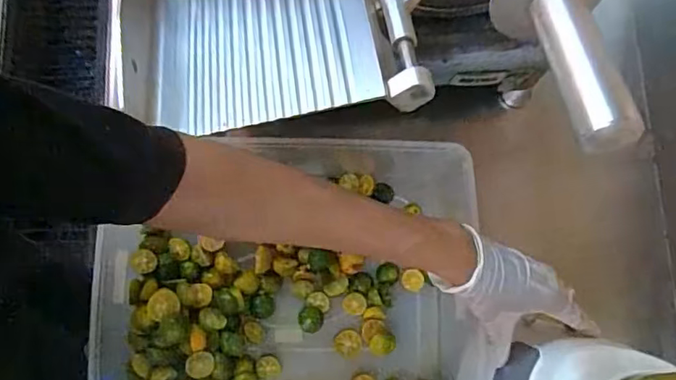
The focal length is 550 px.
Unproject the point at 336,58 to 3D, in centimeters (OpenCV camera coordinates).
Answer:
(-0.3, -12.8, 54.0)

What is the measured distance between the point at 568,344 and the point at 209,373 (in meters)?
0.348

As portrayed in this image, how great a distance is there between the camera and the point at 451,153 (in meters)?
0.564

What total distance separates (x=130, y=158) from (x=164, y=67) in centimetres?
22.5

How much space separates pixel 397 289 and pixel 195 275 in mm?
229

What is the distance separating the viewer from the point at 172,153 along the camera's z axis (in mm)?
378

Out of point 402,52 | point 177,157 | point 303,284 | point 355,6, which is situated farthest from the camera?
point 303,284

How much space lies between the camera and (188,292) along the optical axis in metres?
0.579

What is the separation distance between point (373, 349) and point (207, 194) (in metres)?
0.312

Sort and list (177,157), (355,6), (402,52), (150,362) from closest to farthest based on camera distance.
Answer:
(177,157) → (402,52) → (355,6) → (150,362)

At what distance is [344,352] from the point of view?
0.603m

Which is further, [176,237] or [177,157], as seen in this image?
[176,237]

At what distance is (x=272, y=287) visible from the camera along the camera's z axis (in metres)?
0.619

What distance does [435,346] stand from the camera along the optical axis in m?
0.624

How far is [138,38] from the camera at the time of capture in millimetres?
557

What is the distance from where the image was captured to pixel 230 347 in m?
0.586

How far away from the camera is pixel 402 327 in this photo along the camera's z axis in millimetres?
623

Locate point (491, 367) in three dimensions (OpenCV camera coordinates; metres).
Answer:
(0.144, 0.169, 0.531)

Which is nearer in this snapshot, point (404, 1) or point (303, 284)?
point (404, 1)

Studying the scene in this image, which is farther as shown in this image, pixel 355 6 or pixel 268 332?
pixel 268 332

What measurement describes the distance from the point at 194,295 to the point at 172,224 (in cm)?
21.0

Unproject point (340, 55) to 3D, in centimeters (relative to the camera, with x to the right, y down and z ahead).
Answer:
(0.1, -13.0, 53.7)

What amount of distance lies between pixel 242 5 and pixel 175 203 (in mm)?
239
